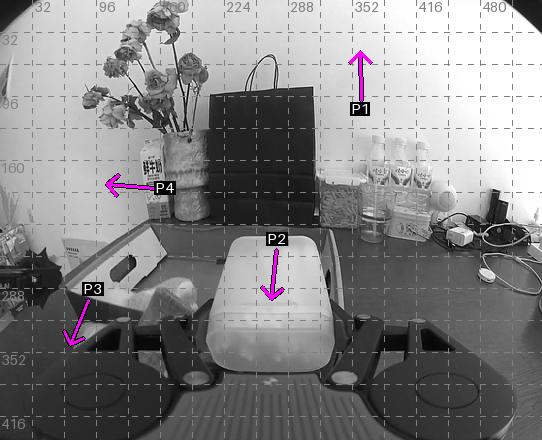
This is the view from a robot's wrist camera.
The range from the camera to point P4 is 31.0 inches.
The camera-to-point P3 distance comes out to 9.3 inches.
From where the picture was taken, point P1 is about 18.7 inches away.
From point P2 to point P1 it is 26.4 inches.
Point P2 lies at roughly 4.4 inches from the camera.
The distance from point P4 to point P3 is 29.5 inches.
